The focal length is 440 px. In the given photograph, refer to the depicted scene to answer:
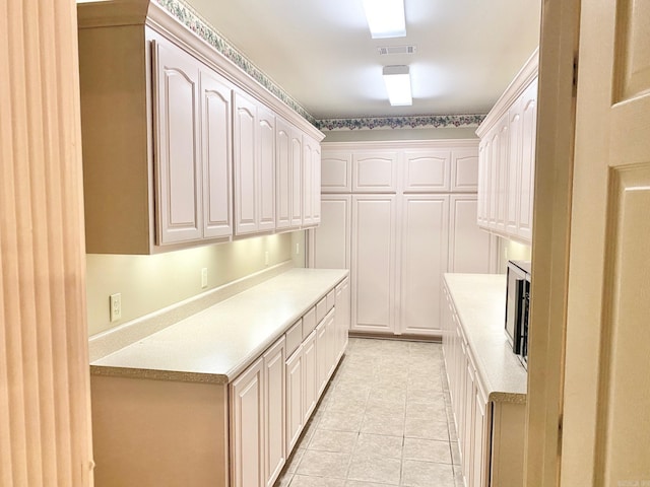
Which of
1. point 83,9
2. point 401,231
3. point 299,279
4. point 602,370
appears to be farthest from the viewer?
point 401,231

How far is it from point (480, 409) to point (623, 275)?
4.42 feet

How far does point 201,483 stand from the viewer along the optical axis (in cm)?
177

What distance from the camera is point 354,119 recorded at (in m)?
5.42

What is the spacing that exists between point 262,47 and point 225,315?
1.90m

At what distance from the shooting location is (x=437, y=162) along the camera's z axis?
484cm

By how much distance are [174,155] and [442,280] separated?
12.0 ft

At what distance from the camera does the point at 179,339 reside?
2.15 m

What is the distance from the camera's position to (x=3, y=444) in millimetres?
513

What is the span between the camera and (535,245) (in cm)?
103

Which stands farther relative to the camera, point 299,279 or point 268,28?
point 299,279

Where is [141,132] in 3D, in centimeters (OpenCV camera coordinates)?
(-72, -44, 175)

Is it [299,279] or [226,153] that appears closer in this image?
[226,153]

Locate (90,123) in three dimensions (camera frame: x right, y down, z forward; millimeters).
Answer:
(-954, -491, 1805)

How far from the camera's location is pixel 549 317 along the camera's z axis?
99 cm

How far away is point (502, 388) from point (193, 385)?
3.90ft

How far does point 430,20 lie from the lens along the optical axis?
8.81 ft

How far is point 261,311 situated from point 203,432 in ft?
3.25

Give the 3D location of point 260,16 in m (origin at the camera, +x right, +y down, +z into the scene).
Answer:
(-0.38, -1.35, 2.63)

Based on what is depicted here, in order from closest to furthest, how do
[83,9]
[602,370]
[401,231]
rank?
[602,370]
[83,9]
[401,231]

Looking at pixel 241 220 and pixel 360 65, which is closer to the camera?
pixel 241 220

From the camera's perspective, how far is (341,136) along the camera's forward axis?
5.50 m

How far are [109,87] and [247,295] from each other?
5.84 ft
